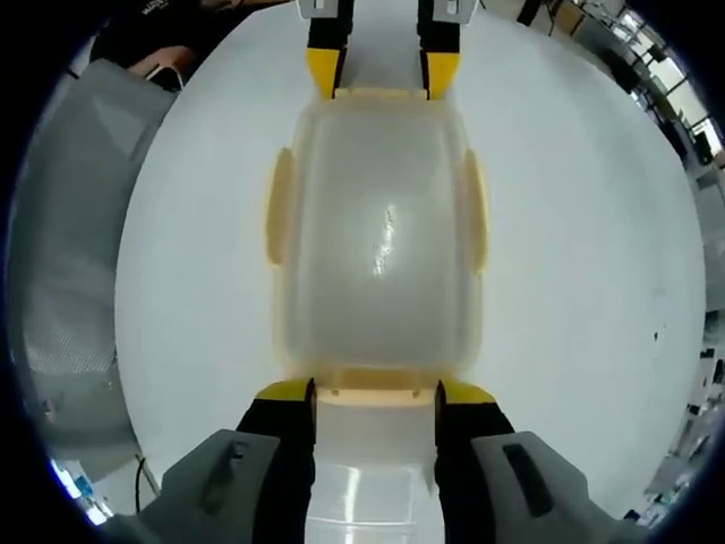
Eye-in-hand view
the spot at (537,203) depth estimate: 0.129m
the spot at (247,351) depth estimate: 0.125m
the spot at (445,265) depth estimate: 0.126m
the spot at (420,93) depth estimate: 0.136m
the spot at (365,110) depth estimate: 0.136m
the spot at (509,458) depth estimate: 0.045m
